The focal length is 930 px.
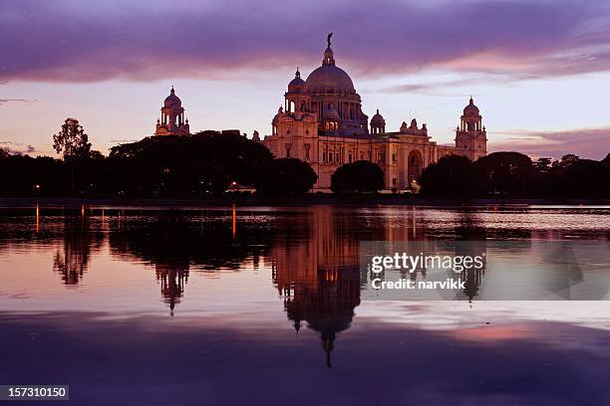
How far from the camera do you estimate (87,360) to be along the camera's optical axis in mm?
11898

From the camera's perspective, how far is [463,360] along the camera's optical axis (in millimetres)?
12000

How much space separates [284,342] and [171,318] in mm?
2956

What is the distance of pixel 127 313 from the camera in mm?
15883

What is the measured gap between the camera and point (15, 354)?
40.1ft

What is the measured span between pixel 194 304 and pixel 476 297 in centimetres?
551

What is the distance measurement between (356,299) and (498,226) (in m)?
33.1

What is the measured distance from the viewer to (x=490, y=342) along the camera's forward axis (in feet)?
43.3

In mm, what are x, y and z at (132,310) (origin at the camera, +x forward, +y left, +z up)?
(16219, 3019, -1888)

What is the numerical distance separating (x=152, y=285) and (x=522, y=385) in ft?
36.3

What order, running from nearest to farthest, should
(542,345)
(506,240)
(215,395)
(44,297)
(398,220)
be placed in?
(215,395)
(542,345)
(44,297)
(506,240)
(398,220)

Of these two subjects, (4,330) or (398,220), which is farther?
(398,220)

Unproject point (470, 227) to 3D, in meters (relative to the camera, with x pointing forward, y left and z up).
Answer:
(47.44, -8.47, -1.25)

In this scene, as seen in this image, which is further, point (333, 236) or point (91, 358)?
point (333, 236)

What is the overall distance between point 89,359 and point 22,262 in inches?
575

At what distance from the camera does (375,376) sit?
36.6ft

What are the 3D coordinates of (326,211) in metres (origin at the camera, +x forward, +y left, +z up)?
(78.38, -1.81, -0.71)

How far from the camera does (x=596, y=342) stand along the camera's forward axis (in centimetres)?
1327

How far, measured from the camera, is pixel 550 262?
85.0 feet

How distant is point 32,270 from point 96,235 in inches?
617

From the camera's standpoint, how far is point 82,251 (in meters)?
29.8

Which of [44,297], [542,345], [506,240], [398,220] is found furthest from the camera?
[398,220]
